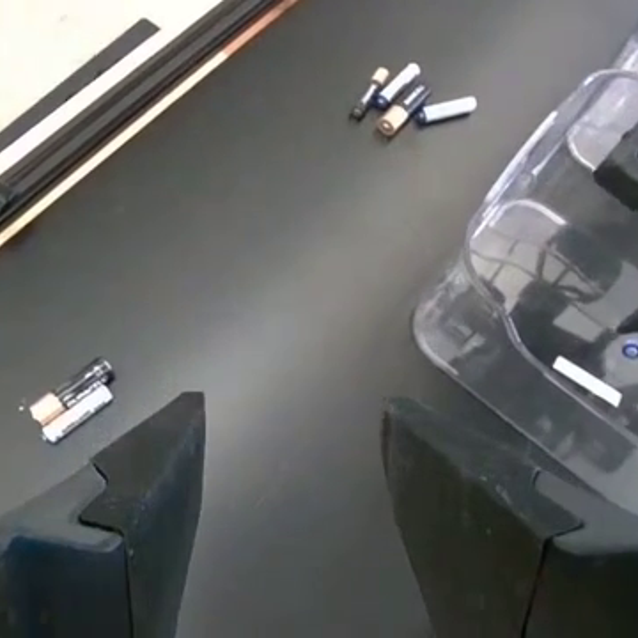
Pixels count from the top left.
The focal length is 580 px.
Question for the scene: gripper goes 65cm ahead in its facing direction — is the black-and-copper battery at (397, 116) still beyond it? Nope
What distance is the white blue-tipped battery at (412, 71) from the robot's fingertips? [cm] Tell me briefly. 38.6cm in a straight line.
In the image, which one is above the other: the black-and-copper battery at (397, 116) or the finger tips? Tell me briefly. The black-and-copper battery at (397, 116) appears above the finger tips in the image.
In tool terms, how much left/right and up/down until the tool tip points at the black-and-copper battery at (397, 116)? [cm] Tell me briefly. 9.7cm to the right and 5.6cm up in the gripper's frame.
